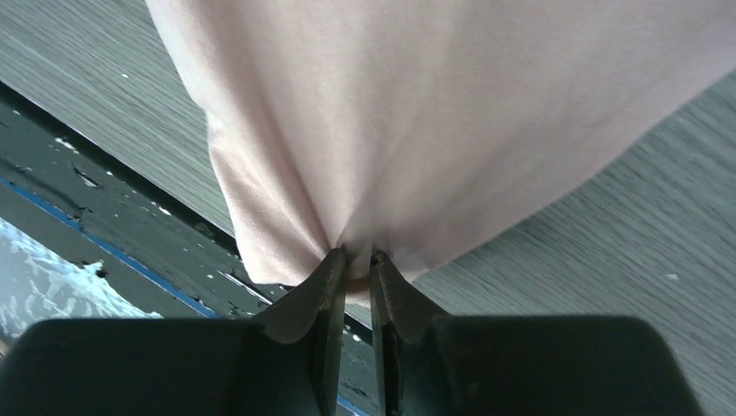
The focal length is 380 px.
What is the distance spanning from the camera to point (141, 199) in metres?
0.184

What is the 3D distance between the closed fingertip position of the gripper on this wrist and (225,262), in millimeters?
78

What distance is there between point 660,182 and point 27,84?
24.6 centimetres

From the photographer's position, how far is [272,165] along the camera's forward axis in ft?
0.452

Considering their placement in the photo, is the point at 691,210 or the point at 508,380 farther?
the point at 691,210

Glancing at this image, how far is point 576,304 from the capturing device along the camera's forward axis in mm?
132

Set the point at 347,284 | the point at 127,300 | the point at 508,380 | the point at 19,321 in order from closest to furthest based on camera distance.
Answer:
the point at 508,380 < the point at 347,284 < the point at 127,300 < the point at 19,321

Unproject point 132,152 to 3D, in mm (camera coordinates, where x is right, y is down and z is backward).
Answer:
(-104, -27, -168)

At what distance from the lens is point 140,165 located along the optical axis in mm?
171

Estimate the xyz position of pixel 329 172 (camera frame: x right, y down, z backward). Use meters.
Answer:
(-0.012, -0.015, -0.134)

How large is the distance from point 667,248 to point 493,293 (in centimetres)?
5.5

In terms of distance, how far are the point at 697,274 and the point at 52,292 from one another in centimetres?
37.9

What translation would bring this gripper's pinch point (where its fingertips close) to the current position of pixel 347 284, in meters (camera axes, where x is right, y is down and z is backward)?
(-0.003, 0.011, -0.001)

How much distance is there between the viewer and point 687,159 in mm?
95

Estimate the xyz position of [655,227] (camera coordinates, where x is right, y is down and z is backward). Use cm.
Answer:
(8.5, 0.4, -10.8)

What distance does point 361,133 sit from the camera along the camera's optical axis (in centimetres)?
12.3

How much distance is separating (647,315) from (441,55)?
10.9 cm

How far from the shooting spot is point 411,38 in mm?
103

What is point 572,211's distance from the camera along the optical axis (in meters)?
0.114

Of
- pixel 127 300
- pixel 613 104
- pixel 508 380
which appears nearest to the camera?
pixel 508 380

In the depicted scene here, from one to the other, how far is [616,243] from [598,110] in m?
0.043

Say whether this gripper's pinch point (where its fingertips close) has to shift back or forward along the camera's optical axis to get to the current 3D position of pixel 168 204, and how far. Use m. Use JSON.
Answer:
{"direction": "forward", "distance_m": 0.031}

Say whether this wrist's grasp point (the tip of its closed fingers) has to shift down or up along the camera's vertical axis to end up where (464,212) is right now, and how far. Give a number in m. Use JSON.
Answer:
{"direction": "up", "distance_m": 0.018}

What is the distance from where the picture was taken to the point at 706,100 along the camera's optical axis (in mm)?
87

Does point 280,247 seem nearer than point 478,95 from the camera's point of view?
No

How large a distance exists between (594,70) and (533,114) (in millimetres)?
17

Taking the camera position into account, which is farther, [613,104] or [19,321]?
[19,321]
